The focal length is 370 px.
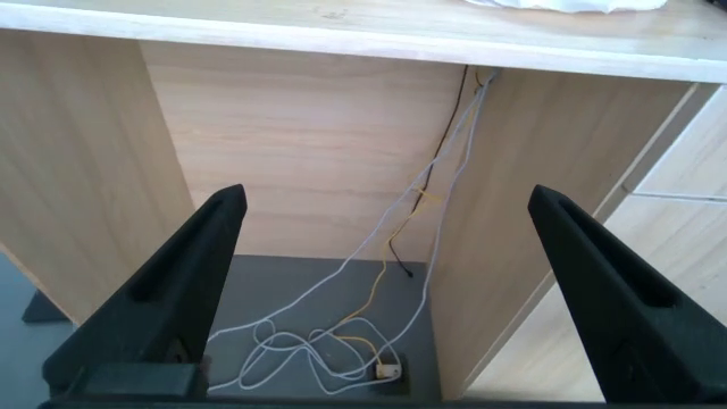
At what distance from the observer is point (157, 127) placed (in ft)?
2.761

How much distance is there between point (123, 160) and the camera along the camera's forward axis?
72.7cm

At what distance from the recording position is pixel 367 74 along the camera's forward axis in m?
0.794

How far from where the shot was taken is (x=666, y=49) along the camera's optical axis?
315mm

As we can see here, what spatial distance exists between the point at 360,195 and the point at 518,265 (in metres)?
0.512

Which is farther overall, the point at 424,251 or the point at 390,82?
the point at 424,251

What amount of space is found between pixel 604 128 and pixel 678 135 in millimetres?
88

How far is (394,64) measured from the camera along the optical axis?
0.785 meters

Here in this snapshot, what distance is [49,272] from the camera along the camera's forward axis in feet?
1.912

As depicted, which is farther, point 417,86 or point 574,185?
point 417,86

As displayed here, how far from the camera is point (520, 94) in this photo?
65.4cm

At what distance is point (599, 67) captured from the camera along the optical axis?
1.059 ft

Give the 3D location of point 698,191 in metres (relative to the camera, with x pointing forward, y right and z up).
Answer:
(0.442, 0.401, 0.031)

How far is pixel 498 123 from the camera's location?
0.739 metres

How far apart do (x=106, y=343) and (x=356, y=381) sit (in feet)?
3.448

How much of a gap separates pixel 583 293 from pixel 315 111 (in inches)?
32.32

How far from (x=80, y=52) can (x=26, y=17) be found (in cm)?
37.9

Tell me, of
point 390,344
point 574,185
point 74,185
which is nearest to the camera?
point 574,185

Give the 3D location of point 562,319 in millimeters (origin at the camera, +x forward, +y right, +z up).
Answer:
(626, 339, -173)

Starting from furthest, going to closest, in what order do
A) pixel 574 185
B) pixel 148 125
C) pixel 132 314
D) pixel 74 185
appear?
1. pixel 148 125
2. pixel 74 185
3. pixel 574 185
4. pixel 132 314

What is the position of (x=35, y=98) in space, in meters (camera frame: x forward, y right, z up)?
(0.533, -0.462, 0.170)

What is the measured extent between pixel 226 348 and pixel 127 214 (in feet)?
1.621

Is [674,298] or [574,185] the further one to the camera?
[574,185]
